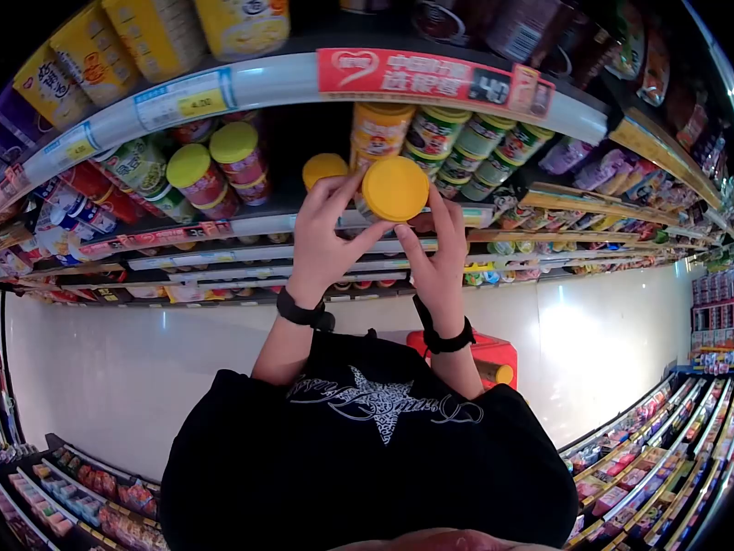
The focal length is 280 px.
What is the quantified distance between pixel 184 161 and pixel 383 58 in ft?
0.90

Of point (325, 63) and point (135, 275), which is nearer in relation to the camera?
point (325, 63)

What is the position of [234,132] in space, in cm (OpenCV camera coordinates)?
(-16.7, -18.4, 29.6)

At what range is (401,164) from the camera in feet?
0.85

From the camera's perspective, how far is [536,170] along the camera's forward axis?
362 millimetres

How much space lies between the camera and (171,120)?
16.5 centimetres

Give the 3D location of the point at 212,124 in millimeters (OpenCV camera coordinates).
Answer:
(-204, -202, 294)

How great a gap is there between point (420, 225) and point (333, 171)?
0.15 m

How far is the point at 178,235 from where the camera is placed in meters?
0.41

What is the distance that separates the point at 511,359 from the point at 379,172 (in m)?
0.98

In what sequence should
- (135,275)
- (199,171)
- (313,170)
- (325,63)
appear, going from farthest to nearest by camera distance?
(135,275), (313,170), (199,171), (325,63)

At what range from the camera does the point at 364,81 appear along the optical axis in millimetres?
170

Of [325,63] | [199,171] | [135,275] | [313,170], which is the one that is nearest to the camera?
[325,63]

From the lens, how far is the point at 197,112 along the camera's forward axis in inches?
6.50

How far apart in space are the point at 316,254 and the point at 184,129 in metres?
0.24

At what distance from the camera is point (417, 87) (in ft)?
0.58

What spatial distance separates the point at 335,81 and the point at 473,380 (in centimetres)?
37.8

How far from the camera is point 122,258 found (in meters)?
0.55

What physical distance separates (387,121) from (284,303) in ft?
0.75

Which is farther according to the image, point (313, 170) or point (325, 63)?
point (313, 170)

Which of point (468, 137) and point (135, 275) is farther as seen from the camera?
point (135, 275)

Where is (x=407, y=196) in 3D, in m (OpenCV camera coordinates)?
(0.039, -0.076, 0.263)

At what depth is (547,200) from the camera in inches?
16.05
